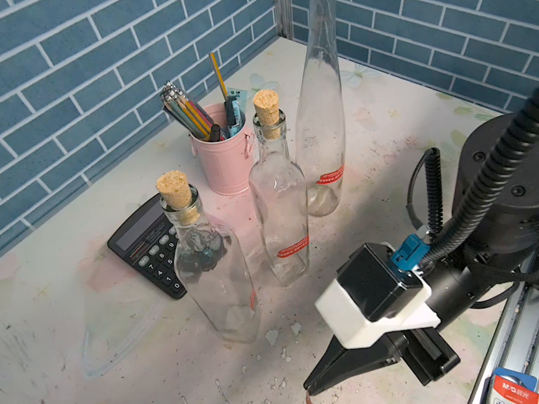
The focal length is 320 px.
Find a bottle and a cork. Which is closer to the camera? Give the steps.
Bottle: at (276, 177), depth ≈ 34.2 cm
Cork: at (266, 97), depth ≈ 28.3 cm
Depths: 28.3 < 34.2
Answer: cork
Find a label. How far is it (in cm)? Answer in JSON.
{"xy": [302, 244], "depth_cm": 43.2}
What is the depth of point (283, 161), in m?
0.333
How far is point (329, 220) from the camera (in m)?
0.551
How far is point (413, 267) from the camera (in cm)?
17.5
